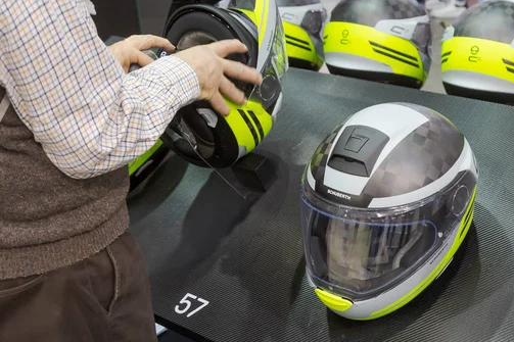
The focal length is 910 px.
- farthest of the yellow and black helmet at (x=262, y=56) and the helmet with camouflage pattern at (x=384, y=207): the yellow and black helmet
- object width the helmet with camouflage pattern at (x=384, y=207): 0.24 m
- range to the clear visor at (x=377, y=239): 1.27 m
